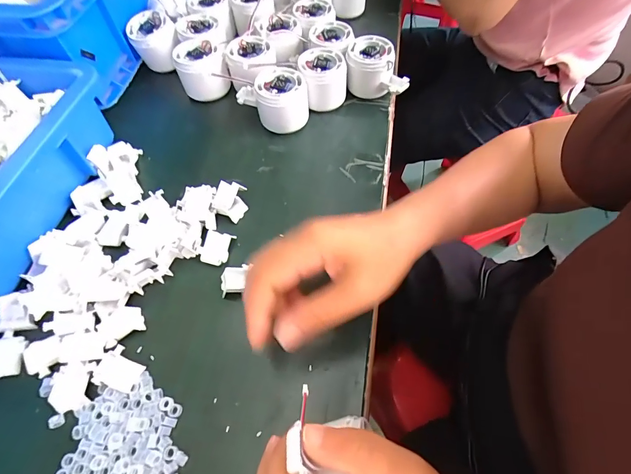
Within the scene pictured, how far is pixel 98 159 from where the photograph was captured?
367mm

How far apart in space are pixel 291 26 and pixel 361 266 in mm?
365

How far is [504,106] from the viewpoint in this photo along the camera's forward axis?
0.664 meters

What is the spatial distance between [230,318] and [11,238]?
199mm

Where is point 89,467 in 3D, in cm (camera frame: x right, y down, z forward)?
(-15.3, 15.7, 24.7)

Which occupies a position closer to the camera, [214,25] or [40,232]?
[40,232]

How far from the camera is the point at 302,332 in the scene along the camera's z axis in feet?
0.738

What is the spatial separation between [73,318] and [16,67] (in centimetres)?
26.5

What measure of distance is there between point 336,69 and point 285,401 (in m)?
0.342

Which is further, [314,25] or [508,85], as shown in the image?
[508,85]

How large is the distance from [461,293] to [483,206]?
20.4cm

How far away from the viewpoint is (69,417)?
0.878ft

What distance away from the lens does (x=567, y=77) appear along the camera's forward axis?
0.603 m

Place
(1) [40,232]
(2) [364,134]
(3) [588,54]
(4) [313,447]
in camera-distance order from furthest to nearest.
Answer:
1. (3) [588,54]
2. (2) [364,134]
3. (1) [40,232]
4. (4) [313,447]

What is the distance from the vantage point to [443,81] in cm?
76.8

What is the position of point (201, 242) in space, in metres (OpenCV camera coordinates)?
(-0.105, 0.005, 0.327)

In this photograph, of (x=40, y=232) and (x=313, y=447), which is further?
(x=40, y=232)

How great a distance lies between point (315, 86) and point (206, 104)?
0.153 metres

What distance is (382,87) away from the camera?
41.9 centimetres

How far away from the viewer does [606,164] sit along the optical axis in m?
0.233

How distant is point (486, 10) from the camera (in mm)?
476

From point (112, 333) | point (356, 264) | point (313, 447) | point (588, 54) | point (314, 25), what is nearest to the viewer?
point (313, 447)

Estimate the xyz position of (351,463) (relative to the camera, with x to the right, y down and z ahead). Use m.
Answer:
(0.019, 0.114, 0.176)
